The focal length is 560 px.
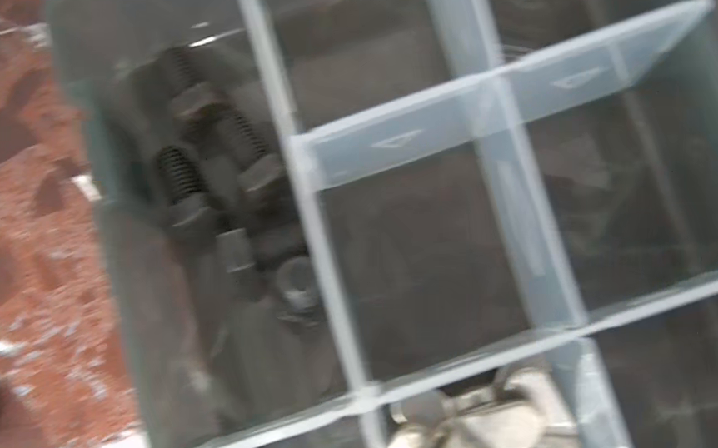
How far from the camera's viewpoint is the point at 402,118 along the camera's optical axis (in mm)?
172

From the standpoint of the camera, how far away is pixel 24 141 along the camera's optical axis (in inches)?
9.19

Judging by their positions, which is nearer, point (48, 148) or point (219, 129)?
point (219, 129)

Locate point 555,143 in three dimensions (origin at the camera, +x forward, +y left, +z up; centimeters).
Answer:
(21.7, -7.5, 2.8)

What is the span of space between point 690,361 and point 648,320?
0.065 ft

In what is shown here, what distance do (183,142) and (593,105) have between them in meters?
0.16

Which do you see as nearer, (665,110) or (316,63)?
(665,110)

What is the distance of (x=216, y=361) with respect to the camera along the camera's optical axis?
0.21 metres

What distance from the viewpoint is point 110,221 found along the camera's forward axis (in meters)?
0.17

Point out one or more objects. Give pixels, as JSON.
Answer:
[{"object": "box", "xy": [80, 46]}]

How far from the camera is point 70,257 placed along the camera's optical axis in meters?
0.22

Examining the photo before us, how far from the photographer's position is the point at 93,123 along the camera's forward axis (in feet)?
0.59

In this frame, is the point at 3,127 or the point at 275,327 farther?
the point at 3,127

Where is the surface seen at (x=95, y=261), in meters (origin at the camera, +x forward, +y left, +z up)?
(0.223, 0.104, -0.015)

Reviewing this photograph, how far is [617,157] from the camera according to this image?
21.4 cm

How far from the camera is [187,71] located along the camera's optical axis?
21.7 centimetres

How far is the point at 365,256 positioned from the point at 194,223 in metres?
0.06
